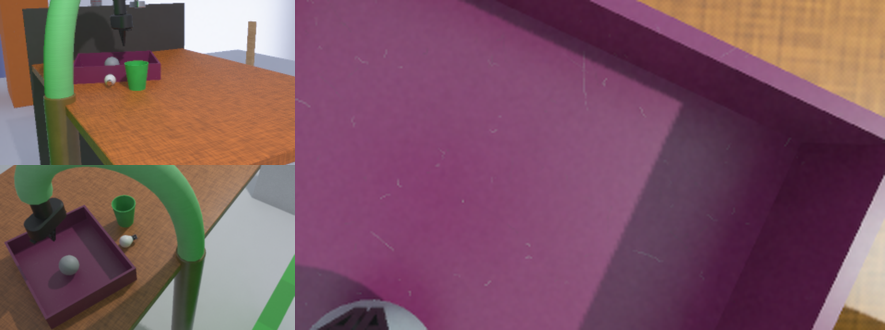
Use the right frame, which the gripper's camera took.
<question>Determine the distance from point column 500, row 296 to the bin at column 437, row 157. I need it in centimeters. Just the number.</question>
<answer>6.8</answer>
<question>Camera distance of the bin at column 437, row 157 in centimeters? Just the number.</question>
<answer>22.5</answer>
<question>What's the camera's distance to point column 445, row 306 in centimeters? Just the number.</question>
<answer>23.0</answer>
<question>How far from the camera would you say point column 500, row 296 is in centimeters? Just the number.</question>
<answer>23.5</answer>
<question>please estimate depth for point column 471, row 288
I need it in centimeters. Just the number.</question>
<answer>23.2</answer>
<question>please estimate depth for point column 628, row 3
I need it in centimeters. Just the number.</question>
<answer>18.3</answer>
